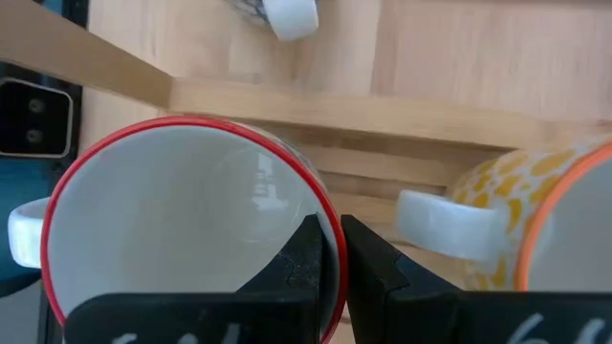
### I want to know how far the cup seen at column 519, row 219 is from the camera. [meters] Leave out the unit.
0.085

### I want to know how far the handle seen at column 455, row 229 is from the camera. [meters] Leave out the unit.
0.093

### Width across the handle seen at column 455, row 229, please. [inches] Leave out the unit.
0.6

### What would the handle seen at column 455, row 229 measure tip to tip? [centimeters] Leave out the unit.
3.3

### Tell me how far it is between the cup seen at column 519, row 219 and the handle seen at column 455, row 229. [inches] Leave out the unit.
0.7

